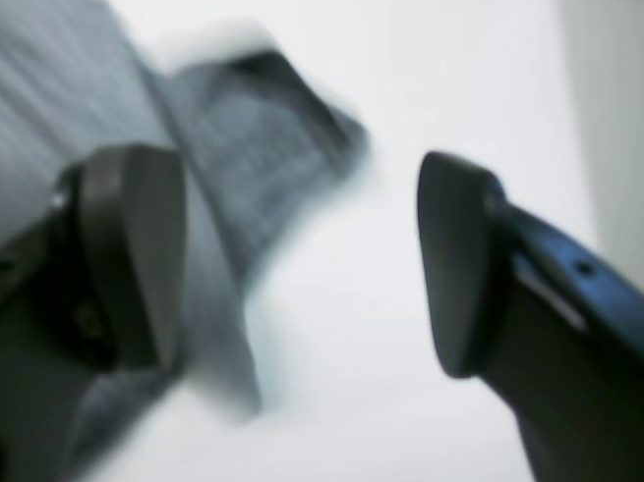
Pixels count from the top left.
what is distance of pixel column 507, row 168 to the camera Close to 285 millimeters.
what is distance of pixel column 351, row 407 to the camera Close to 219 millimeters.
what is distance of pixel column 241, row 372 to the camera Close to 218 millimeters.
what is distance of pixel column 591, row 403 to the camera Close to 69 millimeters.
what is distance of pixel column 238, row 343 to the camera Close to 224 millimeters.
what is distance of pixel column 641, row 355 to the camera Close to 60 millimeters.
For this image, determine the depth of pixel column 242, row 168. Estimated at 261 millimeters.
